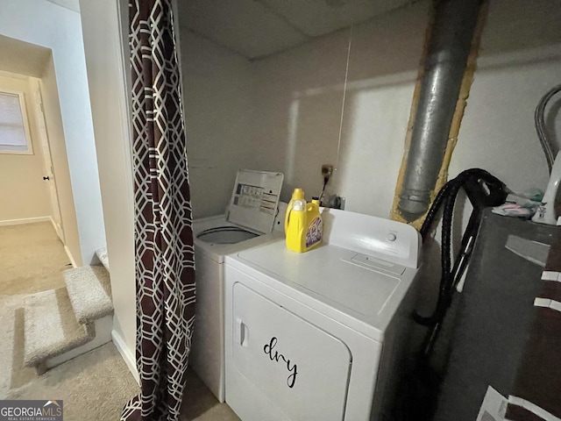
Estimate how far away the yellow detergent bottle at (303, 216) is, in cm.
119.7
